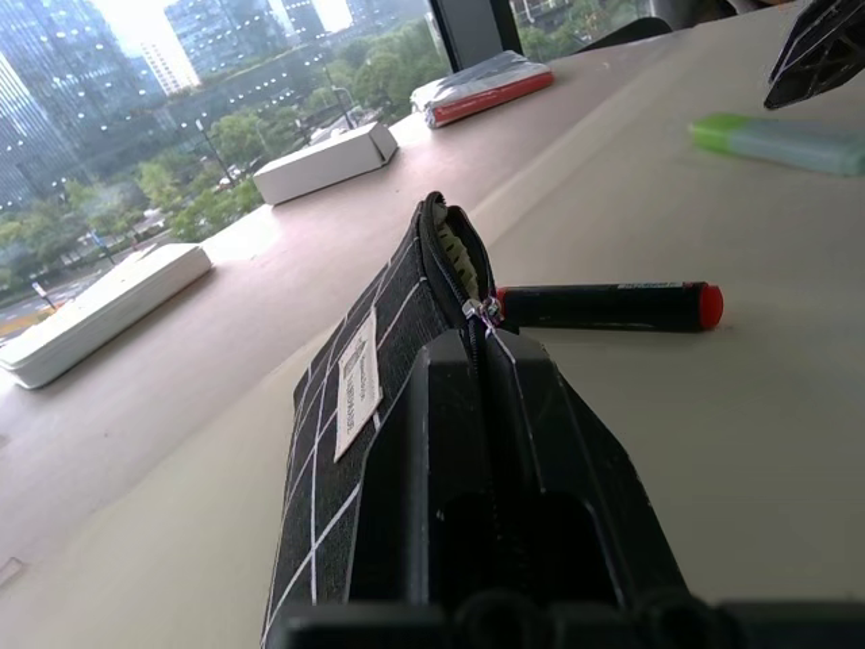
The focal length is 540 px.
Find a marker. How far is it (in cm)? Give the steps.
Location: (680, 304)
Edges: (609, 284), (611, 327)
Size in pixels = √((611 − 609)² + (327 − 284)²) = 43 px
Real size ≈ 1.7 cm
Depth = focal length × real size / size in pixels = 540 × 1.7 / 43 = 21.3 cm
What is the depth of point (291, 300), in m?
0.400
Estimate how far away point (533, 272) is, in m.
0.273
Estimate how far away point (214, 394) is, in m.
0.322
